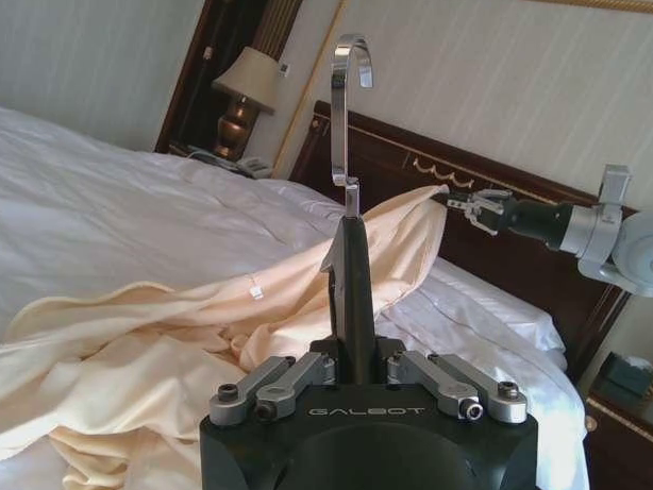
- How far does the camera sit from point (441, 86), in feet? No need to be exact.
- about 7 ft
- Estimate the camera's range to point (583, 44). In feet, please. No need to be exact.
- about 6 ft
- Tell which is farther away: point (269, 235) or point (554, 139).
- point (554, 139)
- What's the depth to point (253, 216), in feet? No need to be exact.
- about 5 ft
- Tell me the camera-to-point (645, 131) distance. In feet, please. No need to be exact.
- about 6 ft
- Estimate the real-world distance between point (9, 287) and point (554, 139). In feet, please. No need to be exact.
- about 7 ft
